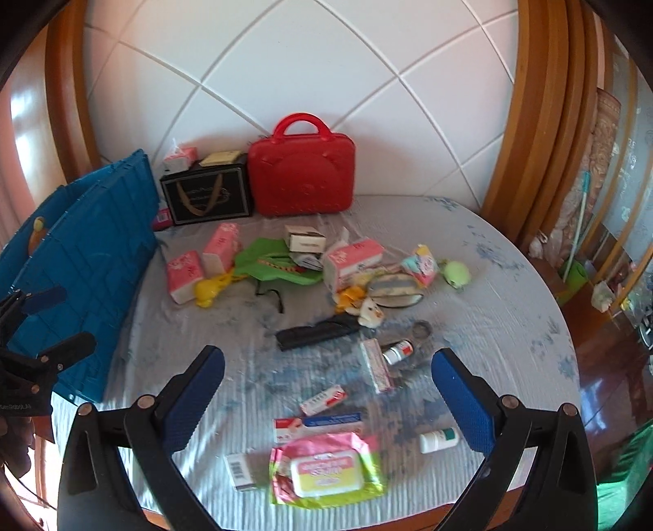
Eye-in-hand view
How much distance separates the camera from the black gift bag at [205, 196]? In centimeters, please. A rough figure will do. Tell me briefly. Looks like 66 centimetres.
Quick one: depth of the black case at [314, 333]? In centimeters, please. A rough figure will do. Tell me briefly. It's roughly 44 centimetres from the lens.
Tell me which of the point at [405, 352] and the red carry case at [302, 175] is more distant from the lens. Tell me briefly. It would be the red carry case at [302, 175].
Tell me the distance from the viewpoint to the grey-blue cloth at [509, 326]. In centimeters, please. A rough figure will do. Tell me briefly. Somewhere near 47 centimetres.
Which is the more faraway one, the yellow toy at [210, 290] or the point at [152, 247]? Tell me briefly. The point at [152, 247] is the more distant one.
